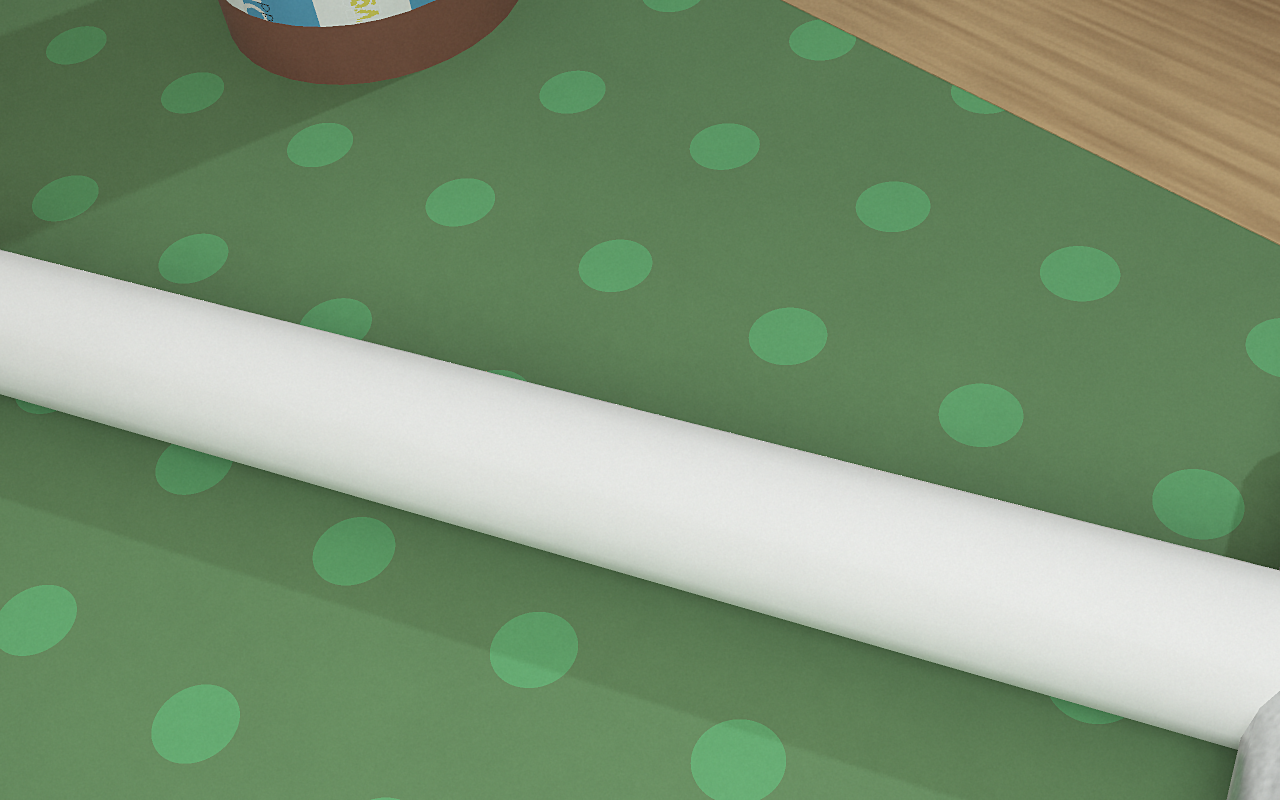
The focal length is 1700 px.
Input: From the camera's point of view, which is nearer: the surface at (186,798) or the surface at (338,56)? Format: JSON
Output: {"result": "surface at (186,798)"}
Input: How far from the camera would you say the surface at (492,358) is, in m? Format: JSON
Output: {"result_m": 0.301}
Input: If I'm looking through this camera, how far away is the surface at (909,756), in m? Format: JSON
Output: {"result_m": 0.240}
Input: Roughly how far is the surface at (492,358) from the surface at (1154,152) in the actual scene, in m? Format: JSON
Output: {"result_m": 0.128}
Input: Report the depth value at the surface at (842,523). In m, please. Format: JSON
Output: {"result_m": 0.237}
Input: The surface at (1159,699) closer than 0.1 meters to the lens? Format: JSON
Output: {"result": false}
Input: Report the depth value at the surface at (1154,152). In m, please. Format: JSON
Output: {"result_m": 0.315}
